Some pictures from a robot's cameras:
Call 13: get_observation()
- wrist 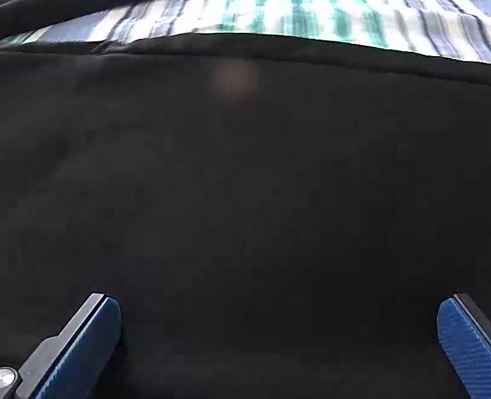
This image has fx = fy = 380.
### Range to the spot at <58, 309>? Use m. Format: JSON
{"answer_m": 0.115}

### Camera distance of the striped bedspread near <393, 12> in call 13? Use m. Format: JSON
{"answer_m": 0.201}

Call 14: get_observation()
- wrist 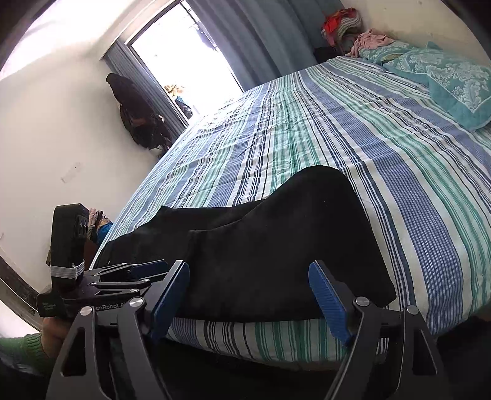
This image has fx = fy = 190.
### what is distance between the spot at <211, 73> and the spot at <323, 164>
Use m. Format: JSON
{"answer_m": 3.093}

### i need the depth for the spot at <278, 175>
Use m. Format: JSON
{"answer_m": 0.363}

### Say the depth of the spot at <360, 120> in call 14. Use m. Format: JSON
{"answer_m": 0.381}

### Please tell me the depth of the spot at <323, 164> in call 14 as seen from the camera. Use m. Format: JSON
{"answer_m": 0.322}

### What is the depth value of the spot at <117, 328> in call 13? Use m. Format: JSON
{"answer_m": 0.109}

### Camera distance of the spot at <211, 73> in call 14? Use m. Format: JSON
{"answer_m": 2.585}

